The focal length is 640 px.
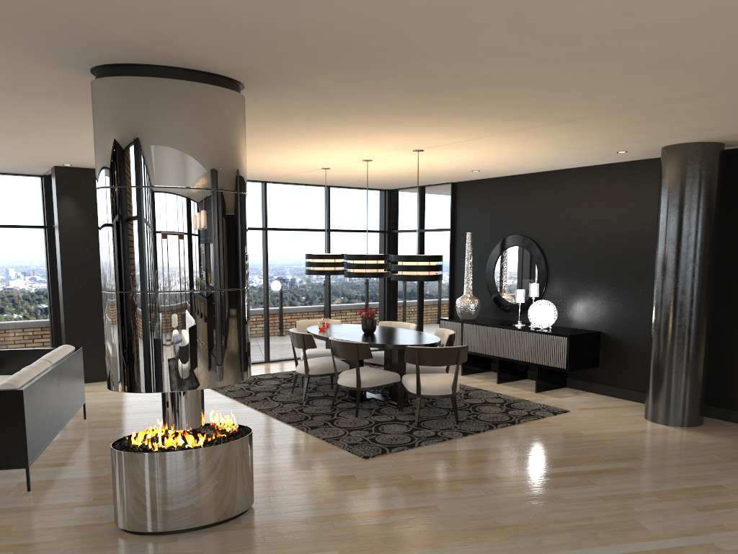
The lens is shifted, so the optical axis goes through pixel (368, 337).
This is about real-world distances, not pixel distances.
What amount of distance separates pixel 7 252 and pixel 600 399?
26.3 ft

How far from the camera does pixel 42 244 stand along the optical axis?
8945 millimetres

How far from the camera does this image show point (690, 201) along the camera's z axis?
237 inches

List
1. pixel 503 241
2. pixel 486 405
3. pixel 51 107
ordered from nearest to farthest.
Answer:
pixel 51 107, pixel 486 405, pixel 503 241

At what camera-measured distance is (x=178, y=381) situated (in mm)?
3765

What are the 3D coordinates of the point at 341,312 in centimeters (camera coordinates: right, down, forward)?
(-46, -42, 1051)

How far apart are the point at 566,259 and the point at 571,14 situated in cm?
551

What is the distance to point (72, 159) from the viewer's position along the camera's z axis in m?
7.25

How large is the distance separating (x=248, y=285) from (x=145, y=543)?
1682 mm

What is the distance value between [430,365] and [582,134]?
97.8 inches

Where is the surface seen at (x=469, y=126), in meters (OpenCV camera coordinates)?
(0.83, -1.74, 5.23)

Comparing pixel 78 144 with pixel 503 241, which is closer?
pixel 78 144

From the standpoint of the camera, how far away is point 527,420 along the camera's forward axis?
6487 mm

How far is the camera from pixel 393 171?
27.0ft

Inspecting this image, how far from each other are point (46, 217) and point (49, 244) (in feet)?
1.23

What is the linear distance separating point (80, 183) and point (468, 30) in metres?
6.47

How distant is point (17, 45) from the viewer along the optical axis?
3.19 m

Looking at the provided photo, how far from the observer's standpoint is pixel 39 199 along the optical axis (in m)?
8.86

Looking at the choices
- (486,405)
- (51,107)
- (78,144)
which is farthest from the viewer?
(486,405)

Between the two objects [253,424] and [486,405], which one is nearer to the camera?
[253,424]

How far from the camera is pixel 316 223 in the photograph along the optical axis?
33.0ft

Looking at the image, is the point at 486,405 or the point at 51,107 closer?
the point at 51,107

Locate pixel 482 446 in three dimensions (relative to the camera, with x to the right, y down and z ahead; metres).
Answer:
(1.01, 0.96, 5.67)
